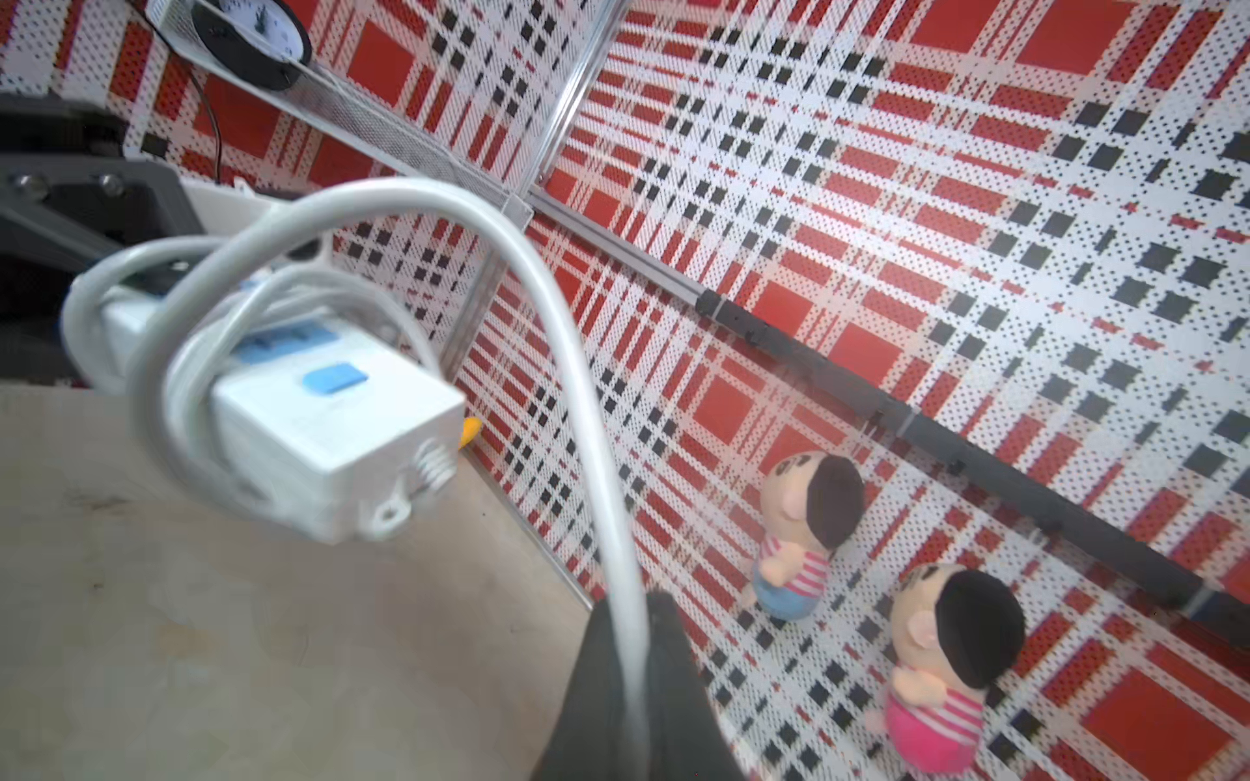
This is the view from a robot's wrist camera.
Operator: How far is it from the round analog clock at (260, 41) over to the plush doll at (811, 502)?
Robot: The actual distance between the round analog clock at (260, 41) and the plush doll at (811, 502) is close to 27.5 inches.
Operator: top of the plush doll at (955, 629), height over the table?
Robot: Measured up from the table, the highest point of the plush doll at (955, 629) is at 14.2 inches.
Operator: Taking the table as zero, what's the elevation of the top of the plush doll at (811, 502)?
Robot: Measured up from the table, the highest point of the plush doll at (811, 502) is at 14.5 inches.
